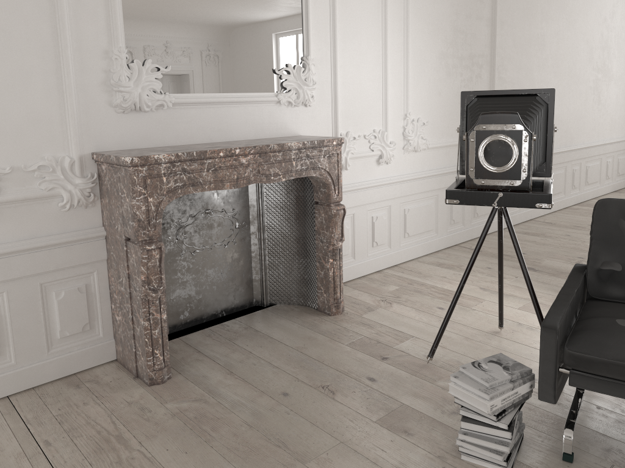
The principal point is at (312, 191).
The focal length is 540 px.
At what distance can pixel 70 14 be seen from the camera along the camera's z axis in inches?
112

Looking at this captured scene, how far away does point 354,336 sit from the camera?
3.45m

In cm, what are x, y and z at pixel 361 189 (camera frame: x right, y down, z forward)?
(41, -1, 446)

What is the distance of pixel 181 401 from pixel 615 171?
305 inches

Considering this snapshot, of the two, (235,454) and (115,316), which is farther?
(115,316)

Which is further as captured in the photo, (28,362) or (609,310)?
(28,362)

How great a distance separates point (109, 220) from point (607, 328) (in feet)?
8.22

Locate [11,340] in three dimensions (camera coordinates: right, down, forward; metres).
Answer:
(-1.57, 0.78, 2.82)

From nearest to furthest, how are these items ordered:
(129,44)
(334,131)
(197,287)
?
(129,44), (197,287), (334,131)

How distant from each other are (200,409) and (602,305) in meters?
2.01

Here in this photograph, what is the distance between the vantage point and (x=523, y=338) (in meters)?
3.34

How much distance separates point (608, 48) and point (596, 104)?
2.71ft

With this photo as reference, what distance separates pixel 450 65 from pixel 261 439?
12.8 feet

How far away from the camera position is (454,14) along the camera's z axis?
16.8 ft

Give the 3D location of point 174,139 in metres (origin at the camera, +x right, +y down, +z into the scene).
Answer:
(-0.85, -0.32, 3.32)

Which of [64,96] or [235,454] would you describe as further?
[64,96]

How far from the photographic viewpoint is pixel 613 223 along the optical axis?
2669 mm

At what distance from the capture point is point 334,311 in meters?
3.79

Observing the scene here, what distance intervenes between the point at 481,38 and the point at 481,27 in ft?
0.37

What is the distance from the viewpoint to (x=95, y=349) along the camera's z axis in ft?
10.2

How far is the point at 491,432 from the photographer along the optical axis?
2.14m

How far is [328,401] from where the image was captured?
270 cm

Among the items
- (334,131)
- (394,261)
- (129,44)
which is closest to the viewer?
(129,44)
